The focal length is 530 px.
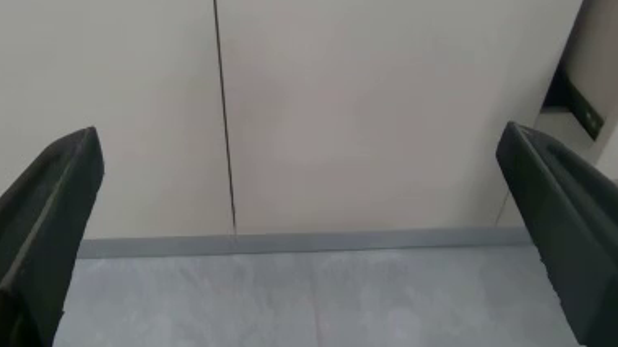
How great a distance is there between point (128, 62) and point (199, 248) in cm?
41.8

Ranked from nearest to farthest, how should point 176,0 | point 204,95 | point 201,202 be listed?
1. point 176,0
2. point 204,95
3. point 201,202

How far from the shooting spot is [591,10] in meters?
0.658

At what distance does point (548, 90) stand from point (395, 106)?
211 millimetres

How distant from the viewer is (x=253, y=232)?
838mm

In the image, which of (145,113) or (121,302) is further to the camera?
(121,302)

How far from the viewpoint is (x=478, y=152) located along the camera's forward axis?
77.6 cm

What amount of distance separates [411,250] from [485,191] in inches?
8.14

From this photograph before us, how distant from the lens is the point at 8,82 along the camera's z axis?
2.003 feet

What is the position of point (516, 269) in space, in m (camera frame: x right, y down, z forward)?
(0.356, 0.168, 0.967)

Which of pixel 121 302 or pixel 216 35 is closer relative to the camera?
pixel 216 35

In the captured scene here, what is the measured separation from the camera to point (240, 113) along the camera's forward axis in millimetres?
684

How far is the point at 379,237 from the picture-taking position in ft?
3.148

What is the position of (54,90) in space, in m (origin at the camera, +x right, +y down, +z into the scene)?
(-0.317, -0.103, 0.625)

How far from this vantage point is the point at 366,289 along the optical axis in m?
0.913

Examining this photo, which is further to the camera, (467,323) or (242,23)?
(467,323)

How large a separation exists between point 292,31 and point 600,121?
38.1 centimetres

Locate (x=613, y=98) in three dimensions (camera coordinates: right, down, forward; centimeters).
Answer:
(34.4, -8.6, 63.6)

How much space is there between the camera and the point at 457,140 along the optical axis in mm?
757

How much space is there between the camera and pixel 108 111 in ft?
2.156

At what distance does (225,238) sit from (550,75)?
559 millimetres

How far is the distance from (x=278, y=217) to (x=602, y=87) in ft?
1.517

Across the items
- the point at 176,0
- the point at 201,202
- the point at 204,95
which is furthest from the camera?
the point at 201,202
